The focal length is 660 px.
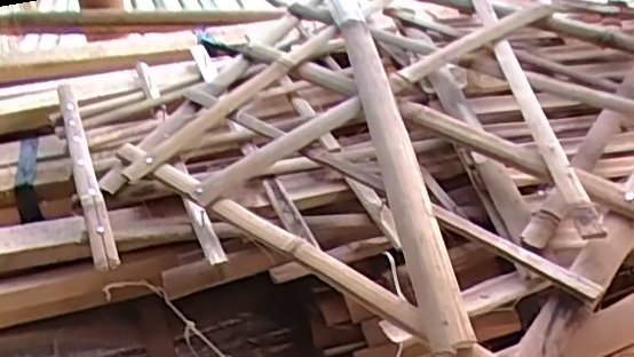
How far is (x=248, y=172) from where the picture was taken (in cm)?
72.3

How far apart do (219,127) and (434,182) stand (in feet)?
0.93

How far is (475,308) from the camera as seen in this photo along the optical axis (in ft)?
1.92

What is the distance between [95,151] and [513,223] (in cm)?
50.2

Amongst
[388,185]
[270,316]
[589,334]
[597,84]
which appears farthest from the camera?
[597,84]

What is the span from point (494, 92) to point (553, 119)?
0.08 metres

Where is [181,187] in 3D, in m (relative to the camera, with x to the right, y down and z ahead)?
(-0.140, 0.009, 0.682)

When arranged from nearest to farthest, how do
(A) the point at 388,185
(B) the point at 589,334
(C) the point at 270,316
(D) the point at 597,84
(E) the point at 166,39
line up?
(B) the point at 589,334, (A) the point at 388,185, (C) the point at 270,316, (D) the point at 597,84, (E) the point at 166,39

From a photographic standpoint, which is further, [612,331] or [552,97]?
[552,97]

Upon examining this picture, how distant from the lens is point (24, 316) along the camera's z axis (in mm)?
728

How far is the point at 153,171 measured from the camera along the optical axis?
2.347 ft

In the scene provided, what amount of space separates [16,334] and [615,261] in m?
0.61

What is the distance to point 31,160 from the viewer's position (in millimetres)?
814

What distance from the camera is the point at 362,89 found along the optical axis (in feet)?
2.53

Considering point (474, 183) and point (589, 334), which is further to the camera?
point (474, 183)

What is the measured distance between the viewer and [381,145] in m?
0.70

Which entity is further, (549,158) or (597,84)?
(597,84)

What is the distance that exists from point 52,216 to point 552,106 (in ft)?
2.00

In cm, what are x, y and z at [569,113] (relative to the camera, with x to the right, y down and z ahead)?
(30.2, -7.7, 79.0)

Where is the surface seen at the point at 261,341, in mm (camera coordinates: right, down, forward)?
(-60, 176, 713)

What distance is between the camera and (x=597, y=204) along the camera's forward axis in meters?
0.60

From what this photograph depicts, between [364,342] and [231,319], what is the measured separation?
182 millimetres

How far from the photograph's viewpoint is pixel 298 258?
1.949ft
